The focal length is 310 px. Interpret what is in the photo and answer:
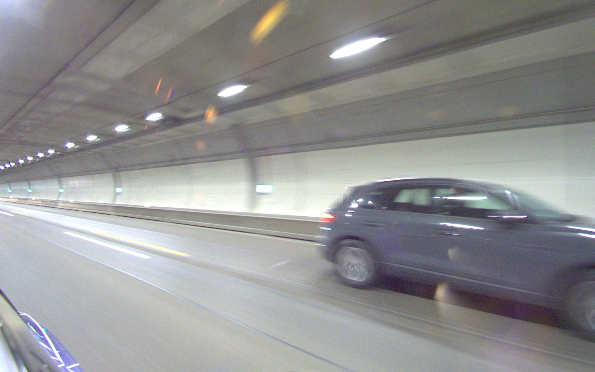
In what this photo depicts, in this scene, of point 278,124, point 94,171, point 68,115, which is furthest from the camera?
point 94,171

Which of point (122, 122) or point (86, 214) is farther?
point (86, 214)

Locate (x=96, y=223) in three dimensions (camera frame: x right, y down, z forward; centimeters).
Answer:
(-898, 169, 1417)

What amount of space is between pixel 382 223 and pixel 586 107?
25.7 ft

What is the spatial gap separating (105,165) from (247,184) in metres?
20.3

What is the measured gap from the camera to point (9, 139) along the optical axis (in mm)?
23175

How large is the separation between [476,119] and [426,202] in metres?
6.06

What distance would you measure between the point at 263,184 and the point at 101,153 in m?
19.9

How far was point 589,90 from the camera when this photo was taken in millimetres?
7915

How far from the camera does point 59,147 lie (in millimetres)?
25956

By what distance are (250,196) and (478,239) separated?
14358 millimetres

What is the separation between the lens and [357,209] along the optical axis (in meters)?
5.44

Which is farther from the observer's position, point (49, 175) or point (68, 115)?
point (49, 175)

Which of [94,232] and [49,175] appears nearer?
[94,232]

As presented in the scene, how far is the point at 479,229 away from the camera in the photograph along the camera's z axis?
3528mm

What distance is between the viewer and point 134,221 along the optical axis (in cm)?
1461

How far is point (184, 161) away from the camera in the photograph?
69.2ft

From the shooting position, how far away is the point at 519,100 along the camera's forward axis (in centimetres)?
881

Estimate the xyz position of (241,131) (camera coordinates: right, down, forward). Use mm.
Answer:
(-2687, -2723, 16222)

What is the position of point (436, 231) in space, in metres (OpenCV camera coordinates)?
(1.76, 0.55, 3.78)

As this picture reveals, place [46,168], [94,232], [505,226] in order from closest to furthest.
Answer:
[505,226] → [94,232] → [46,168]

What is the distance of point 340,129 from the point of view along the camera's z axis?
12742mm

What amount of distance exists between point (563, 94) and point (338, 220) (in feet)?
26.1
